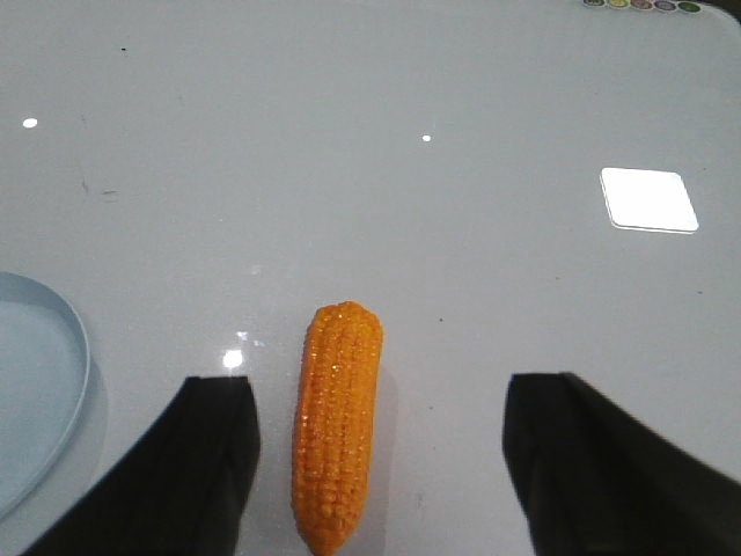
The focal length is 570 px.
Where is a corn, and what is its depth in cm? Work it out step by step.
Location: (335, 433)
Edges: (295, 424), (373, 432)
Size in pixels = √((373 − 295)² + (432 − 424)²) = 78 px
True size ≈ 4.1 cm
Depth = focal length × true size ÷ size in pixels = 570 × 4.1 ÷ 78 = 30.0 cm
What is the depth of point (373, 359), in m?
0.320
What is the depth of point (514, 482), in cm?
10.7
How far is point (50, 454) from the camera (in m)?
0.306
